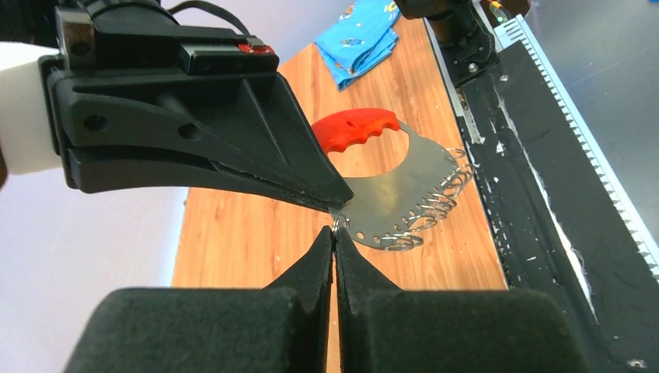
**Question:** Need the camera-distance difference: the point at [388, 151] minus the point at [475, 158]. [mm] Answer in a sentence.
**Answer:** From the viewpoint, the point at [388, 151] is farther than the point at [475, 158] by approximately 95mm.

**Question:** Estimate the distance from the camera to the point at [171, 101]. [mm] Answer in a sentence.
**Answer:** The distance from the camera to the point at [171, 101] is 139mm.

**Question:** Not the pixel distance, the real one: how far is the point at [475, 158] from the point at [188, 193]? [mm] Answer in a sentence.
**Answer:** Between the point at [475, 158] and the point at [188, 193], the distance is 748mm.

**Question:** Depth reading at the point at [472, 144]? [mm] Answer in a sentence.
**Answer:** Measured from the camera, the point at [472, 144] is 455mm away.

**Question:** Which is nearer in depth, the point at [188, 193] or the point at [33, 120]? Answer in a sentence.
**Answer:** Of the point at [188, 193] and the point at [33, 120], nearest the camera position is the point at [33, 120].

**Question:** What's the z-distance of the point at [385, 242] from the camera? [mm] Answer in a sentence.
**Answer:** The distance between the camera and the point at [385, 242] comes out to 166mm.

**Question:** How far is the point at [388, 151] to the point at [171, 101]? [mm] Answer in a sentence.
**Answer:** The estimated distance from the point at [171, 101] to the point at [388, 151] is 430mm.

